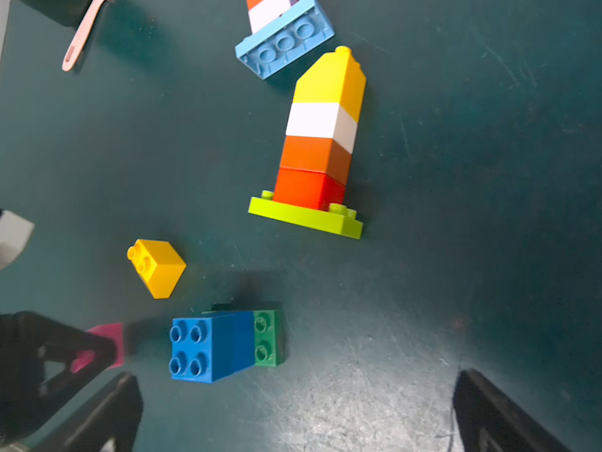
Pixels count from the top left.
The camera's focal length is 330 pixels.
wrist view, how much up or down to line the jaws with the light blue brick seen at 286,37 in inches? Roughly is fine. up by 3 in
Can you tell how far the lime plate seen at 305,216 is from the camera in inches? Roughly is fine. 7 in
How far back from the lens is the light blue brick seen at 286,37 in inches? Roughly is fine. 9 in
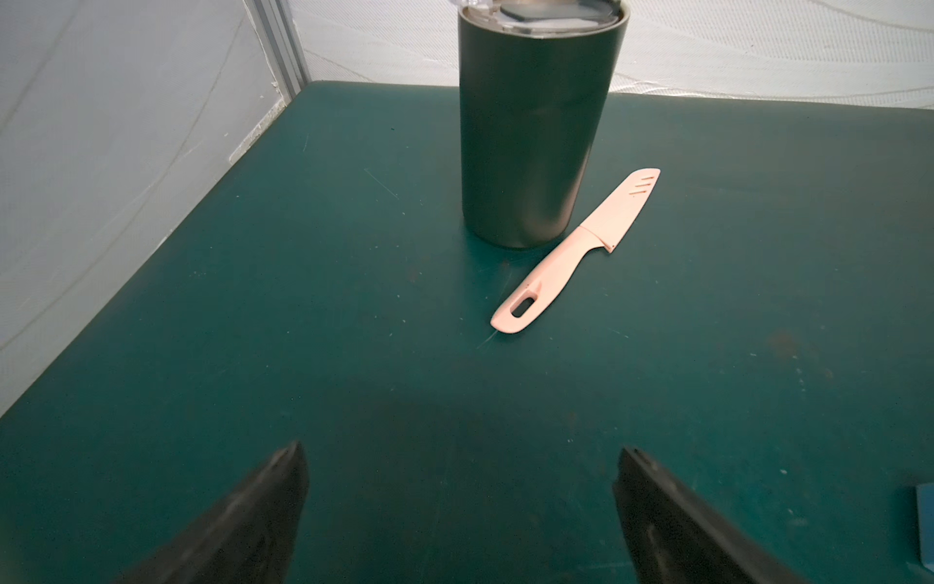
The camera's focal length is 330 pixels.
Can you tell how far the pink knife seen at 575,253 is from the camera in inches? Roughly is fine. 8 in
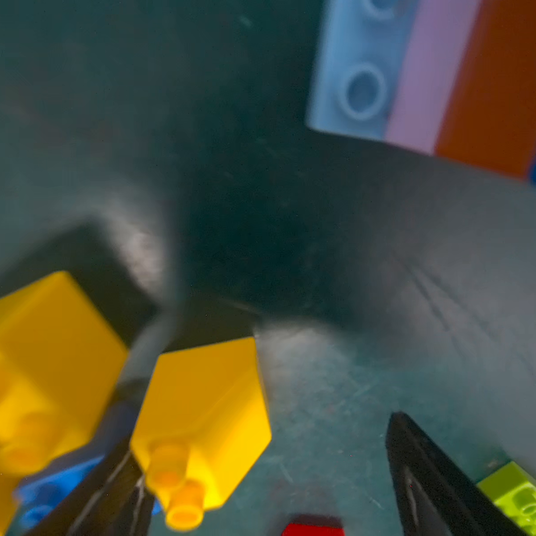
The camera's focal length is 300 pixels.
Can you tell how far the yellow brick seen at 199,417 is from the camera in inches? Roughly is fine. 3 in
